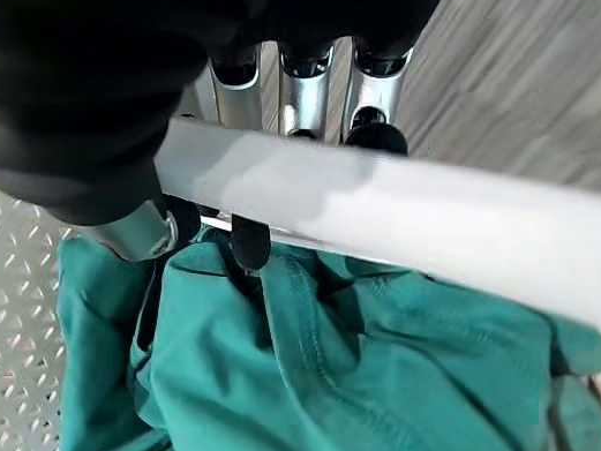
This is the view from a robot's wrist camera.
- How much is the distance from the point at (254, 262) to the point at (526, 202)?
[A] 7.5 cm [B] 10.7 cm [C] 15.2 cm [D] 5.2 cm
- A
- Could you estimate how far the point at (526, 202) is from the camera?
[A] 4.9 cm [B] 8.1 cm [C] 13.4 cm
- B
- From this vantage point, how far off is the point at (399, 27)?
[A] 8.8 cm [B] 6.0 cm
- A
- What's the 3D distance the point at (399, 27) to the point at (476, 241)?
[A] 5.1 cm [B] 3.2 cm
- A
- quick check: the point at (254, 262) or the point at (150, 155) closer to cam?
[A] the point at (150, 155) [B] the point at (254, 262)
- A
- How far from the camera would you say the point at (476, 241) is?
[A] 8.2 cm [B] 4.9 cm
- A
